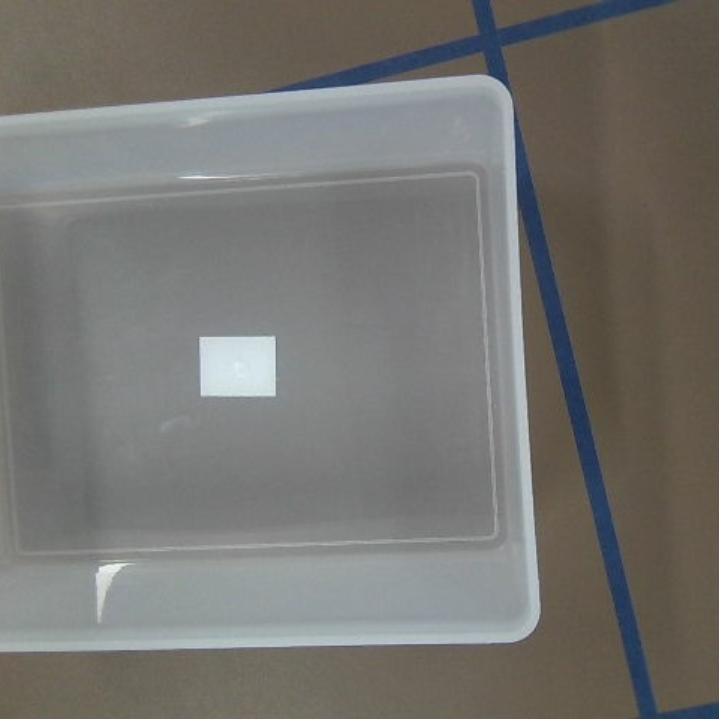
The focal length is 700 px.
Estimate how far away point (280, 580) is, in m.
0.376
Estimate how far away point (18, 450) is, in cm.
41.3
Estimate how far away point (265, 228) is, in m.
0.399
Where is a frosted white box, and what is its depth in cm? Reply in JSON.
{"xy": [333, 228], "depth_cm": 39.6}
